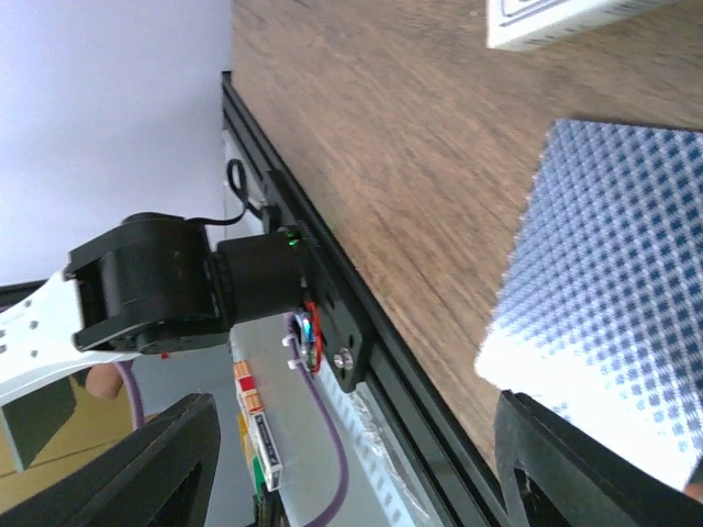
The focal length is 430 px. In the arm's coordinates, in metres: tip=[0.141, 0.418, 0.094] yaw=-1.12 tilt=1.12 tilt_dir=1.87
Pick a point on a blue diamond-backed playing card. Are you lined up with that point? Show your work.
Blue diamond-backed playing card: at (597, 328)
Where the gripper would land if lowered straight down: (562, 353)
Gap right in the image ≈ 0.007 m
Gap up in the image ≈ 0.010 m
Image right, in the arm's axes = (cos(yaw), sin(yaw)) = (cos(-1.12), sin(-1.12)) = (0.436, -0.900)
Image up, in the arm's axes = (-sin(yaw), cos(yaw)) = (0.900, 0.436)
Move = gap right × image right + gap up × image up = 0.007 × (0.436, -0.900) + 0.010 × (0.900, 0.436) = (0.012, -0.002) m
Goal = tip + move = (0.141, 0.418) + (0.012, -0.002) = (0.153, 0.416) m
Distance to move = √(0.012² + (-0.002)²) = 0.012 m
Lined up (within 0.02 m)? 0.012 < 0.02, so yes
